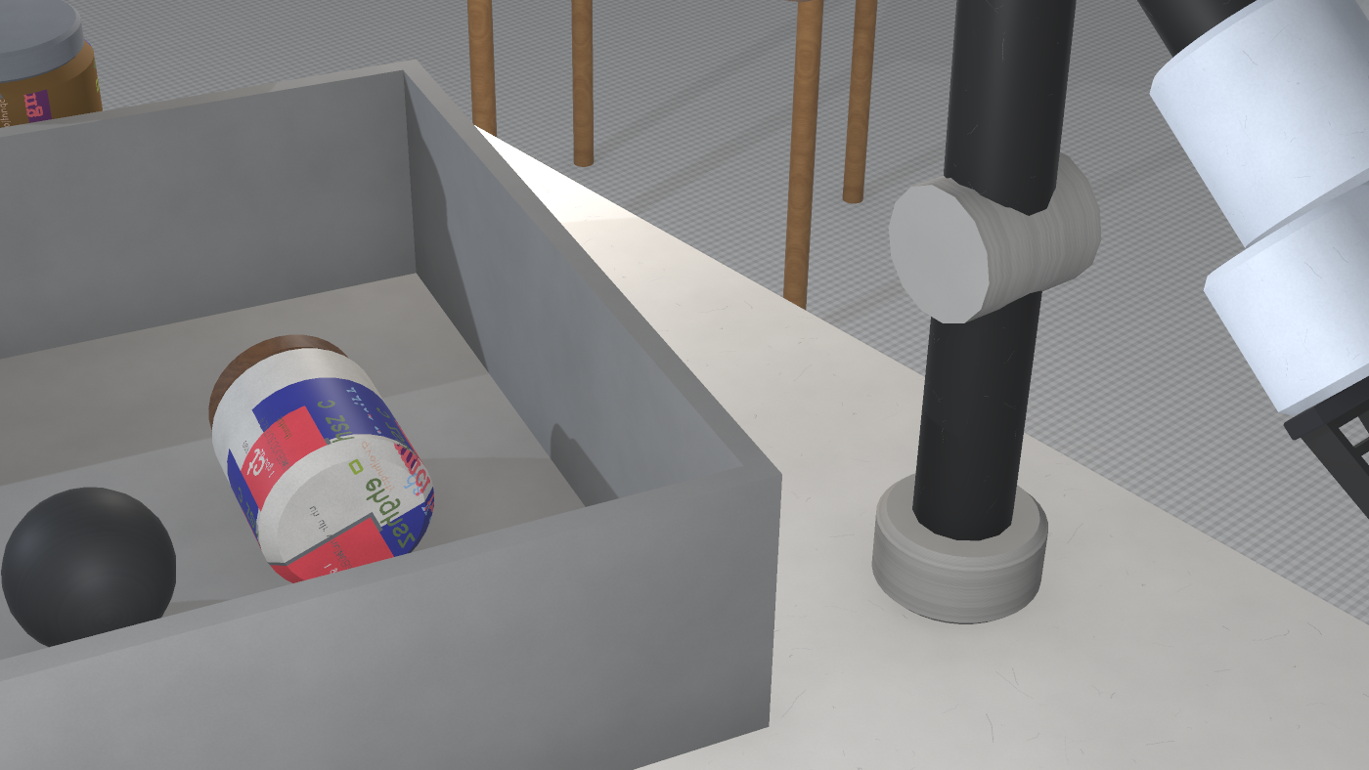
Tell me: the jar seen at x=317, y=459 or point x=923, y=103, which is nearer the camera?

The jar seen at x=317, y=459

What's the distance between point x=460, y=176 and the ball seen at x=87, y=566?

11.1 in

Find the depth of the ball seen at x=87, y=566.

29.8 in

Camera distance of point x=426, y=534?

34.1 in

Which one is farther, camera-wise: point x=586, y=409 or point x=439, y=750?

Point x=586, y=409

